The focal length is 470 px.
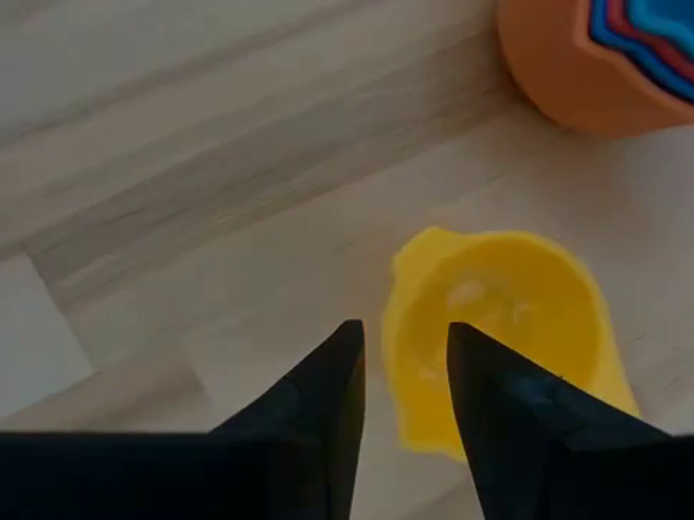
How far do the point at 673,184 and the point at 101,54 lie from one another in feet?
0.650

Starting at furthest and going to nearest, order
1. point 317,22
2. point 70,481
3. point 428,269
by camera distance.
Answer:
point 317,22, point 428,269, point 70,481

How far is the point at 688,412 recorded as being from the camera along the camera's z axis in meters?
0.176

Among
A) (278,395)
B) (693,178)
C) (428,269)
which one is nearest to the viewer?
(278,395)

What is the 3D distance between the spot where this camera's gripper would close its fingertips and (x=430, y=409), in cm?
3.3

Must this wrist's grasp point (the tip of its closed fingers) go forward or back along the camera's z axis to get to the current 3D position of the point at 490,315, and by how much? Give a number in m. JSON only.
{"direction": "forward", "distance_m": 0.043}

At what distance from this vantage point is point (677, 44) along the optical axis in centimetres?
9.6

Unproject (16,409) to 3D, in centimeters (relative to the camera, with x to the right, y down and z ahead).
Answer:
(-10.0, 4.5, 14.5)

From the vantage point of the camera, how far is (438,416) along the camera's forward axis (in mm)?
131

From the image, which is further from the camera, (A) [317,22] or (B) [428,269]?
(A) [317,22]

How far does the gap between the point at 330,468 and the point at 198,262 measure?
0.337ft

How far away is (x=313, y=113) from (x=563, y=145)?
88 mm

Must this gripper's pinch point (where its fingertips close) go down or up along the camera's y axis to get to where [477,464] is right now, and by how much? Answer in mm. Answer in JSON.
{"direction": "down", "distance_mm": 17}

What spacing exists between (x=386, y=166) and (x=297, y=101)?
0.035m

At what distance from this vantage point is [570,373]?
0.449 feet

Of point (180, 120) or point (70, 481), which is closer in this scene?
point (70, 481)

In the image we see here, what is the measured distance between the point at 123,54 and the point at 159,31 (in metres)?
0.013

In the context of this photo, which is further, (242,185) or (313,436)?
(242,185)

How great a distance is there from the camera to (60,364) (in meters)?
0.145

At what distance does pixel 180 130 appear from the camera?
14.5 centimetres

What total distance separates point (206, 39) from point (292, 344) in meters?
0.098

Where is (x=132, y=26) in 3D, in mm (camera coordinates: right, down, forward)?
(-63, -69, 141)

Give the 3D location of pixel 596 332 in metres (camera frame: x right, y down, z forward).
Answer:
(0.073, 0.021, 0.132)

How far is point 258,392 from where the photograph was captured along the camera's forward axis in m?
0.154

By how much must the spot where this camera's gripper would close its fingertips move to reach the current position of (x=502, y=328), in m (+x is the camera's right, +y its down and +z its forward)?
(0.036, 0.003, 0.043)

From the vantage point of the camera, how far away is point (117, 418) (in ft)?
0.488

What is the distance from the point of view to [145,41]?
0.142 m
